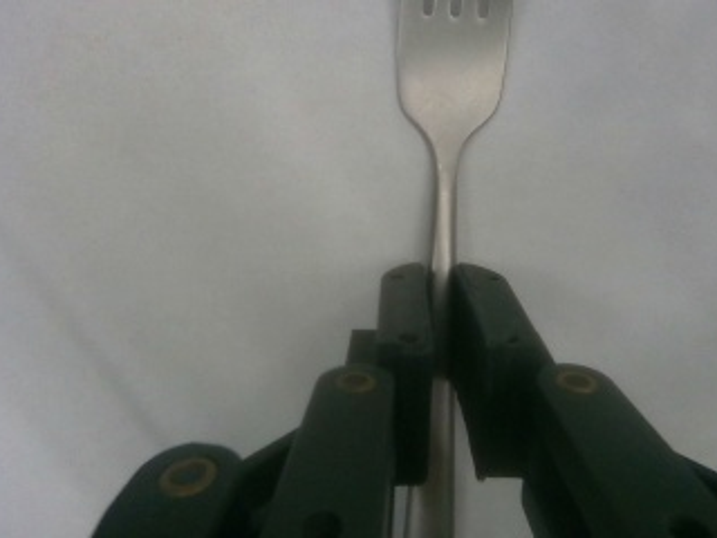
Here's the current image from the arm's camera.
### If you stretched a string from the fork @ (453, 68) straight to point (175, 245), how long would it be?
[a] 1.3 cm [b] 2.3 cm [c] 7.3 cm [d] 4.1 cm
c

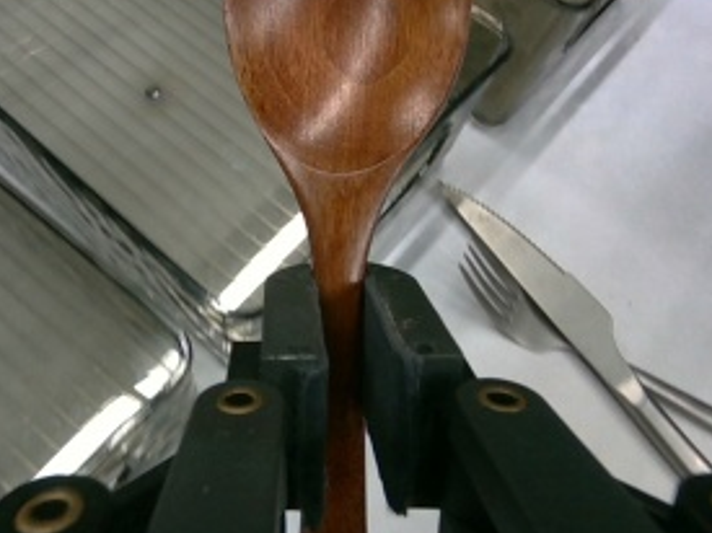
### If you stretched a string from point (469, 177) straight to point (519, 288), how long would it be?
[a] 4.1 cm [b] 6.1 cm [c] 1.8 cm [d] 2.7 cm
b

